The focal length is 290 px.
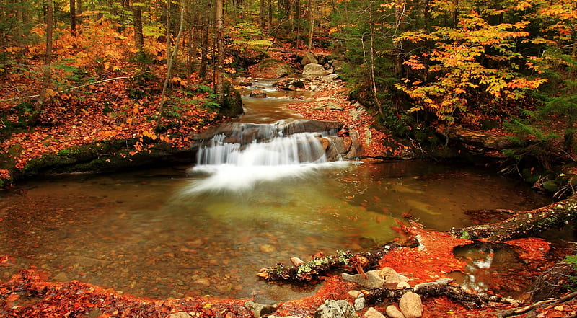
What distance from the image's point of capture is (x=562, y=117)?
898 centimetres

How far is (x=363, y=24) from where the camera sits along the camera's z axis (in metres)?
11.6

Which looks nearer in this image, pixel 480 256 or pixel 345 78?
pixel 480 256

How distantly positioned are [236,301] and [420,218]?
4931 millimetres

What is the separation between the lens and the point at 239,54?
2223cm

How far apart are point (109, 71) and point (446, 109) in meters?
13.3

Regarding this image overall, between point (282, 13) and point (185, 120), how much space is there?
21186mm

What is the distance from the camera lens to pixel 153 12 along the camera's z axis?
16828mm

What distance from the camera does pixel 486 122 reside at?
1162 centimetres

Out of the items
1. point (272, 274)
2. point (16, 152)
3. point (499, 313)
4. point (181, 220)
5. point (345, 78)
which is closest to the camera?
point (499, 313)

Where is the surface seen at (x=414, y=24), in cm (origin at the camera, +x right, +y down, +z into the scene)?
(493, -525, 1144)

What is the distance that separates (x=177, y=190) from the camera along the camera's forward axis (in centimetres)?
841

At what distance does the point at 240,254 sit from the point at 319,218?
229 cm

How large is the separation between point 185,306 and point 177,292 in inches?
16.0

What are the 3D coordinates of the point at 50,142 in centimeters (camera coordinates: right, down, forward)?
(-717, -50, 881)

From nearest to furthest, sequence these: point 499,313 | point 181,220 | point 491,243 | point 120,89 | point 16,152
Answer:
point 499,313 < point 491,243 < point 181,220 < point 16,152 < point 120,89

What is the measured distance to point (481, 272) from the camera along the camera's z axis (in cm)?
467

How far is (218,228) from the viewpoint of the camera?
20.2 feet

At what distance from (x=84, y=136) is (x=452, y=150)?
13172 mm

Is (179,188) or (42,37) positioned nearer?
(179,188)

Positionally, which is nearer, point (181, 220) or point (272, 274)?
point (272, 274)

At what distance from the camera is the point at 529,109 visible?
11.5 metres

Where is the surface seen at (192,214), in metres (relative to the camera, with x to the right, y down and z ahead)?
(-2.26, 1.31, 6.91)
